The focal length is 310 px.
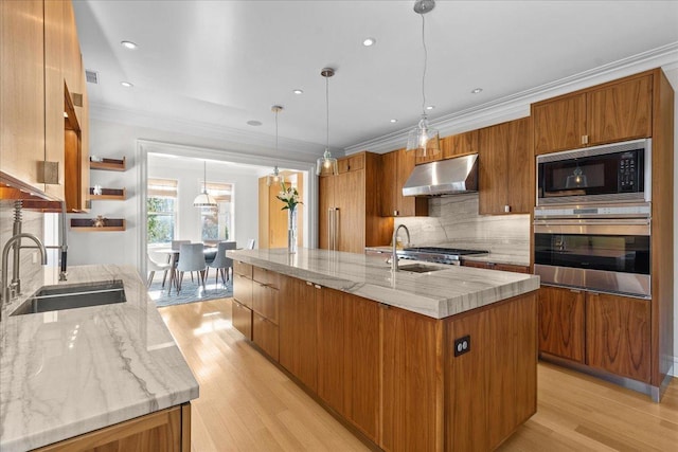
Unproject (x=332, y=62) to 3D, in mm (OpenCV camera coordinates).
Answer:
(-62, -1463, 2816)

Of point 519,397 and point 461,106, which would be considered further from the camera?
point 461,106

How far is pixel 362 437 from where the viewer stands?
1.85 metres

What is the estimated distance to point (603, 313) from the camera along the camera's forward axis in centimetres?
251

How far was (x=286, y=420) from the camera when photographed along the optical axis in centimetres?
203

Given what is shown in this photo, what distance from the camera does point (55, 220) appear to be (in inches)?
139

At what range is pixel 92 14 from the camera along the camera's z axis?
2158mm

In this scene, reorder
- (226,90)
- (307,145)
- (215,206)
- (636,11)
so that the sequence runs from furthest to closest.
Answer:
(215,206)
(307,145)
(226,90)
(636,11)

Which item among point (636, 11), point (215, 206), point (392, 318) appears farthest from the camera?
point (215, 206)

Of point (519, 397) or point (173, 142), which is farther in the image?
point (173, 142)

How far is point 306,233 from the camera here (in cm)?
593

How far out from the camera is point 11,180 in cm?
70

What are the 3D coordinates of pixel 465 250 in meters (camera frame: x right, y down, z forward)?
(1.61, 0.31, 3.98)

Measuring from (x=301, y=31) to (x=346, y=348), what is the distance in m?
2.26

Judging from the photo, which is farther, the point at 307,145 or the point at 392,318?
the point at 307,145

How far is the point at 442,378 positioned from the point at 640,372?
82.6 inches

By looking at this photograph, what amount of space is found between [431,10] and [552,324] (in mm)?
2738

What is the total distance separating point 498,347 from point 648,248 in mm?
1686

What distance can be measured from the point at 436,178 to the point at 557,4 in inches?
84.1

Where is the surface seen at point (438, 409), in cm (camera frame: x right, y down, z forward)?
(42, 79, 135)

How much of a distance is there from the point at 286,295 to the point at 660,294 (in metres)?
2.78

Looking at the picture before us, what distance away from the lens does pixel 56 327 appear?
1089 mm

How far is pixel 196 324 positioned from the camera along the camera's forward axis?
3.93m
